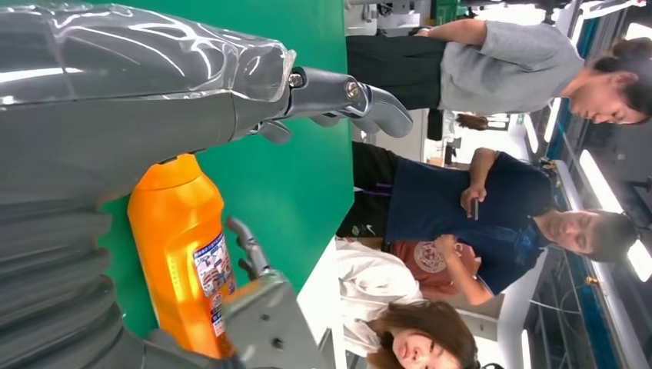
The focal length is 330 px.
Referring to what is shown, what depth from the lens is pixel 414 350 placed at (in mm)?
938

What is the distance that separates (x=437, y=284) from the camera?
2.06 metres

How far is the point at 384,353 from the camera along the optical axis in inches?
40.85

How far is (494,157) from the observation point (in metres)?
1.35

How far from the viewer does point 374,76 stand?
3.729 ft

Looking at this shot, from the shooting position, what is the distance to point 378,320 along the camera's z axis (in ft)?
3.42

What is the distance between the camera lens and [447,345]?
0.93m

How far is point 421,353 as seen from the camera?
932mm

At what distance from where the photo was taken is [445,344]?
929mm
